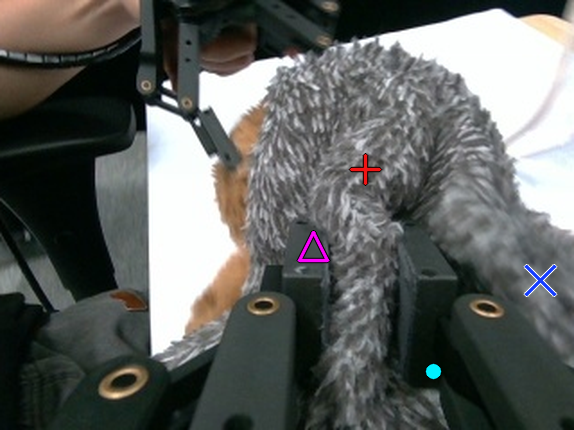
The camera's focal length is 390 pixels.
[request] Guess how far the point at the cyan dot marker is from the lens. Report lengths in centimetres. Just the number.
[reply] 7.9
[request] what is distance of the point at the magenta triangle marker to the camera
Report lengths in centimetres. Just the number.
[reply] 8.9
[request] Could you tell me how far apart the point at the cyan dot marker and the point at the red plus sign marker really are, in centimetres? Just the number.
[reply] 5.0
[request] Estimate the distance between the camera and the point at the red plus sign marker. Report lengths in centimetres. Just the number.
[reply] 9.9
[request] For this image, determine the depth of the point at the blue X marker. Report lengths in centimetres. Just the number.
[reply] 8.4
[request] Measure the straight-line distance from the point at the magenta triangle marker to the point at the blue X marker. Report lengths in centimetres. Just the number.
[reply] 5.2
